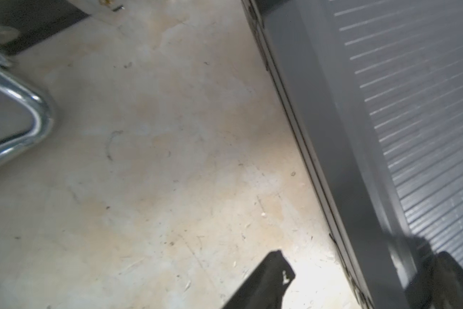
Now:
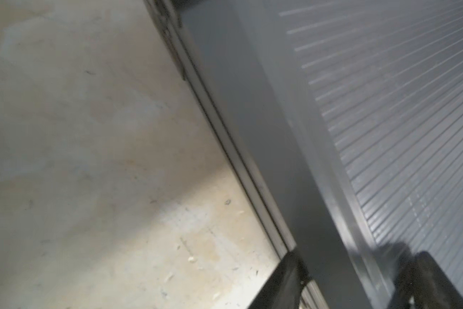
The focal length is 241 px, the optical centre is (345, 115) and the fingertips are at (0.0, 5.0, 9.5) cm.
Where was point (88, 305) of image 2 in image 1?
[196, 231]
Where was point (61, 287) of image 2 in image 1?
[182, 214]
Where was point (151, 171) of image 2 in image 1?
[241, 140]
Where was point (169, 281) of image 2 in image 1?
[247, 228]
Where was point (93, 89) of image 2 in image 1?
[208, 75]
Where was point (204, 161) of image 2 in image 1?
[277, 137]
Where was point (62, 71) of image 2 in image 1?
[190, 62]
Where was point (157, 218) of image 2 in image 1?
[242, 177]
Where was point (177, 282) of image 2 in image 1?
[252, 230]
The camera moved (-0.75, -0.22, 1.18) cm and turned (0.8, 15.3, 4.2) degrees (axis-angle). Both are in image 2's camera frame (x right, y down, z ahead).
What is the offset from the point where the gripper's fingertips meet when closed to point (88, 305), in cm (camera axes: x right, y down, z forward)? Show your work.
Same point in image 1: (196, 231)
Lens distortion: small
With the camera's turn undone = (196, 231) rotated by (-0.8, -15.3, -4.2) degrees = (97, 280)
Shift in y = 280 - 305 = -25 px
Pixels from centre = 280 - 115 = 165 px
Depth = (focal length * move down - pixels from centre * move ahead) / shift = (241 * (-0.22) - 165 * 1.18) / (-25) = (-53.02 - 194.7) / (-25) = -247.72 / (-25) = 9.9 cm
Right of the camera ≈ -10.7 cm
Down from the camera ≈ 7.3 cm
From the fingertips = (right, down, depth) - fingertips = (-10.7, 7.3, 9.9) - (0.0, 5.0, 9.5) = (-10.7, 2.3, 0.4) cm
Is that point where the fingertips would close? no
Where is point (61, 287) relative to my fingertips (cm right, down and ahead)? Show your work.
Same point in image 1: (182, 214)
Lens distortion: small
With the camera's turn undone = (182, 214) rotated by (-0.8, -15.3, -4.2) degrees = (74, 263)
Shift in y = 263 - 287 = -24 px
Pixels from centre = 263 - 115 = 148 px
Depth = (focal length * move down - pixels from centre * move ahead) / shift = (241 * (-0.22) - 148 * 1.18) / (-24) = (-53.02 - 174.64) / (-24) = -227.66 / (-24) = 9.5 cm
Right of the camera ≈ -11.3 cm
Down from the camera ≈ 6.3 cm
From the fingertips = (right, down, depth) - fingertips = (-11.3, 6.3, 9.5) - (0.0, 5.0, 9.5) = (-11.3, 1.3, 0.0) cm
Is that point where the fingertips would close? no
